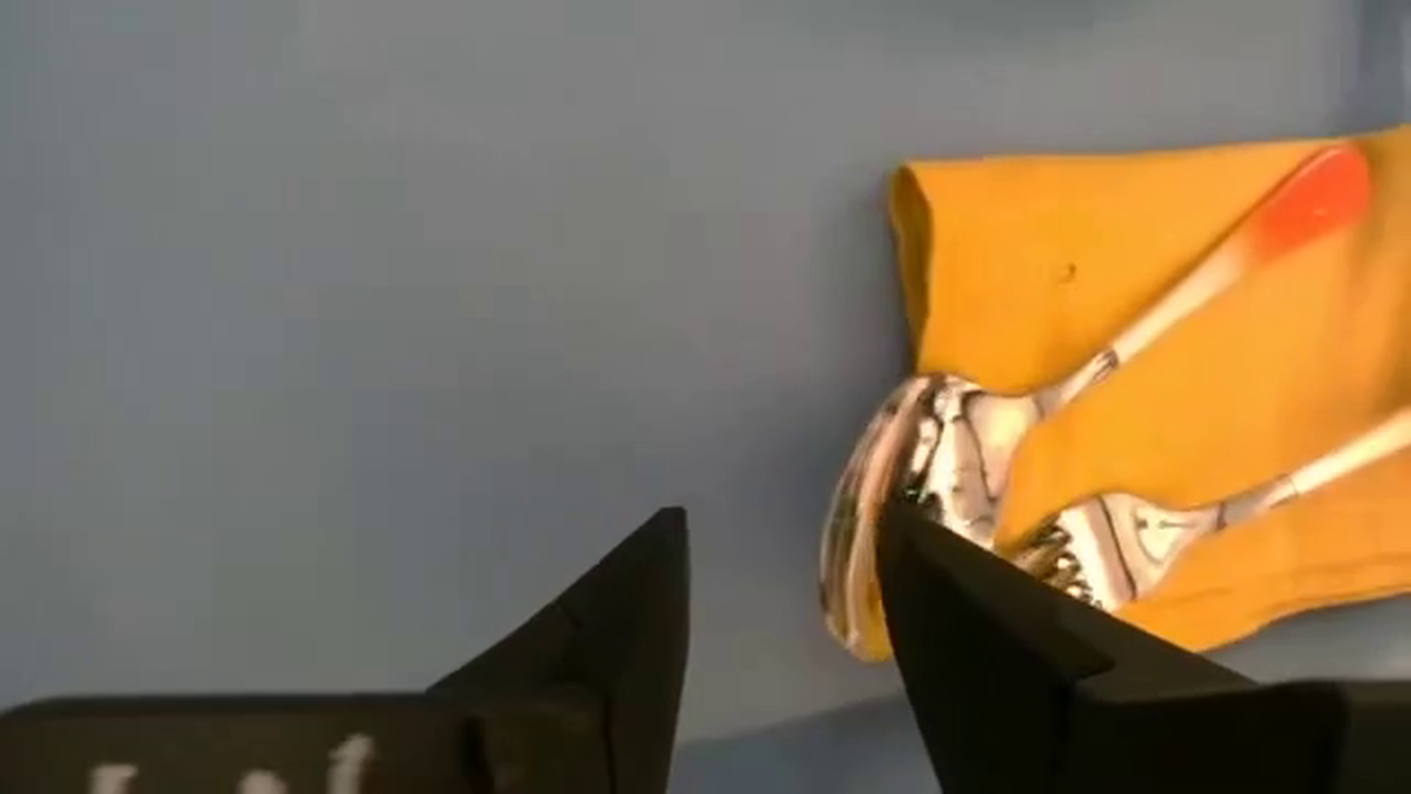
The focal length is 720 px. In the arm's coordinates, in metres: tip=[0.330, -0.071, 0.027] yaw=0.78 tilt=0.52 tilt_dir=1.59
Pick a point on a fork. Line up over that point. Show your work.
Fork: pixel (1125, 530)
Going straight down, the gripper lands at: (700, 505)
Gap right in the picture ≈ 0.092 m
Gap up in the picture ≈ -0.008 m
Picture right, in the arm's axes = (cos(yaw), sin(yaw)) = (cos(0.78), sin(0.78)) = (0.711, 0.703)
Picture up, in the arm's axes = (-sin(yaw), cos(yaw)) = (-0.703, 0.711)
Move = gap right * picture right + gap up * picture up = 0.092 * (0.711, 0.703) + (-0.008) * (-0.703, 0.711) = (0.071, 0.059) m
Goal = tip + move = (0.330, -0.071) + (0.071, 0.059) = (0.401, -0.012) m
Length of the move = sqrt(0.071^2 + 0.059^2) = 0.092 m
Lined up to begin with (within 0.02 m)? 0.092 >= 0.02, so no
